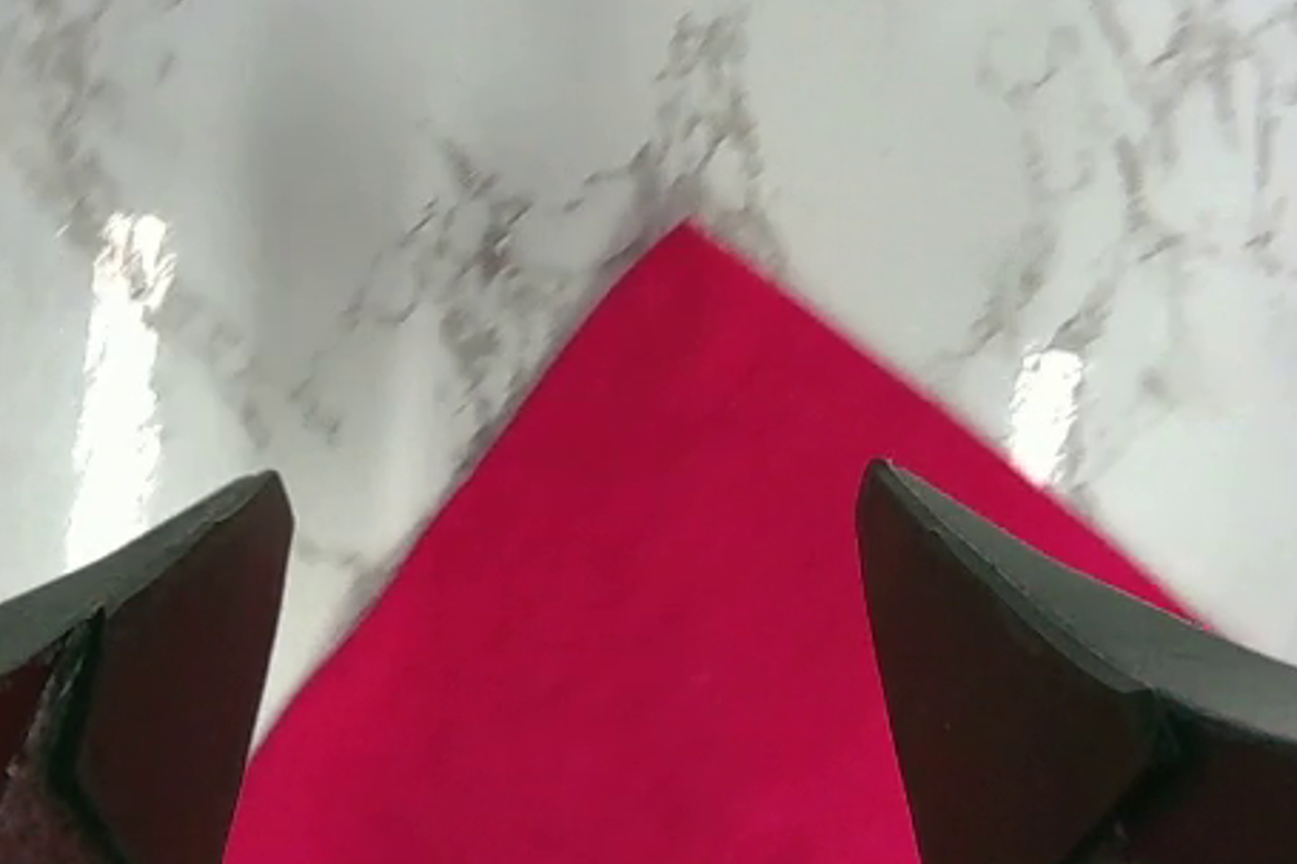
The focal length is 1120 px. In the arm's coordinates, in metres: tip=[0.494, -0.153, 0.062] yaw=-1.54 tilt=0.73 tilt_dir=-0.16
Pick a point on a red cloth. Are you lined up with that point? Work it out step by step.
Red cloth: pixel (580, 799)
Spot straight below the gripper: (525, 425)
Gap right in the image ≈ 0.009 m
Gap up in the image ≈ -0.072 m
Image right, in the arm's axes = (cos(yaw), sin(yaw)) = (cos(-1.54), sin(-1.54)) = (0.031, -1.000)
Image up, in the arm's axes = (-sin(yaw), cos(yaw)) = (1.000, 0.031)
Move = gap right * image right + gap up * image up = 0.009 * (0.031, -1.000) + (-0.072) * (1.000, 0.031) = (-0.072, -0.011) m
Goal = tip + move = (0.494, -0.153) + (-0.072, -0.011) = (0.422, -0.164) m
Distance to move = sqrt((-0.072)^2 + (-0.011)^2) = 0.073 m
Lined up (within 0.02 m)? 0.073 >= 0.02, so no
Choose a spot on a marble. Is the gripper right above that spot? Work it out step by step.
Marble: pixel (181, 72)
Spot straight below the gripper: (525, 425)
Gap right in the image ≈ -0.054 m
Gap up in the image ≈ 0.060 m
Image right, in the arm's axes = (cos(yaw), sin(yaw)) = (cos(-1.54), sin(-1.54)) = (0.031, -1.000)
Image up, in the arm's axes = (-sin(yaw), cos(yaw)) = (1.000, 0.031)
Move = gap right * image right + gap up * image up = -0.054 * (0.031, -1.000) + 0.060 * (1.000, 0.031) = (0.058, 0.056) m
Goal = tip + move = (0.494, -0.153) + (0.058, 0.056) = (0.552, -0.097) m
Distance to move = sqrt(0.058^2 + 0.056^2) = 0.081 m
Lined up (within 0.02 m)? 0.081 >= 0.02, so no
